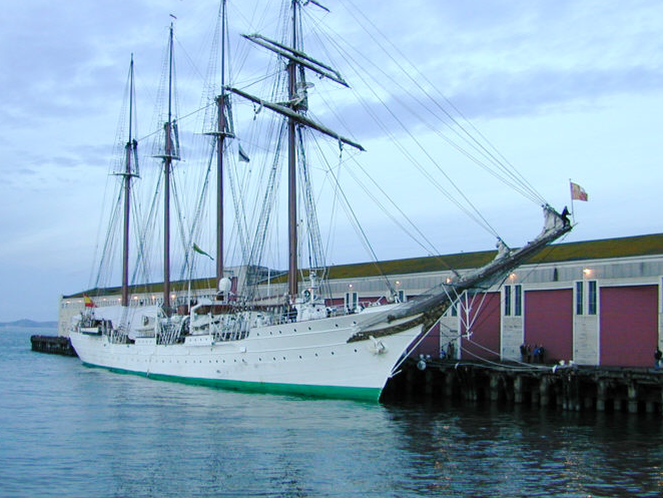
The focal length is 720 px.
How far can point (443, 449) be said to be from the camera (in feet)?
66.4

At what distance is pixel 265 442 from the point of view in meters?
20.6

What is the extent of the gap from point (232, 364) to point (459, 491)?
20195 millimetres

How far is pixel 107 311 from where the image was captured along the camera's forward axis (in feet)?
222

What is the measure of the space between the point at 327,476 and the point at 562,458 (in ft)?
22.2

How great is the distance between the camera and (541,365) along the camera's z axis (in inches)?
1308

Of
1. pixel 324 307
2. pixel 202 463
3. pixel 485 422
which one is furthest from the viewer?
pixel 324 307

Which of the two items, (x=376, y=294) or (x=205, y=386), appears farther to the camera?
(x=376, y=294)

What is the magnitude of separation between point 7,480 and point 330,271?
41397 millimetres

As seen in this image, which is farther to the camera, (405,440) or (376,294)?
(376,294)

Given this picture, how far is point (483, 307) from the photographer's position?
38.0 meters

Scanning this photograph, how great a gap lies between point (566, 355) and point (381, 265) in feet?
65.8

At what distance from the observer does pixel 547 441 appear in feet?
72.0

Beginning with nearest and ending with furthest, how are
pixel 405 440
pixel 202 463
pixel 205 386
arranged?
pixel 202 463, pixel 405 440, pixel 205 386

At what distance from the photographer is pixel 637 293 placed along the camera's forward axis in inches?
1264

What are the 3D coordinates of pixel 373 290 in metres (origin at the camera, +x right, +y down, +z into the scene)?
(2.52, 2.50, 44.00)

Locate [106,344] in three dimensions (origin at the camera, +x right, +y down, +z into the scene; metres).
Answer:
(-15.64, 6.62, 49.79)

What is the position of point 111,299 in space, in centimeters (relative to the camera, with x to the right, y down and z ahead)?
(-2297, 523, 7485)

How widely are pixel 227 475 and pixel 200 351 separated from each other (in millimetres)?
20995

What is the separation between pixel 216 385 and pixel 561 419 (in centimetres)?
1690

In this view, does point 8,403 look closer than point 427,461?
No

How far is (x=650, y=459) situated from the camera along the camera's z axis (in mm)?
19159

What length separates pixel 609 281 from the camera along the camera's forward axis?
3291 centimetres
